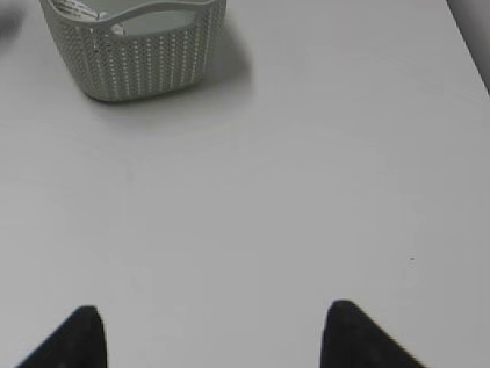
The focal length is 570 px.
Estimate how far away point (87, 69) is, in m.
0.463
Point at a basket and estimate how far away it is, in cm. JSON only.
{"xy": [180, 31], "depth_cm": 44.8}
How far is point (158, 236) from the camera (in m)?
0.413
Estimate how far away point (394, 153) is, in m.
0.472
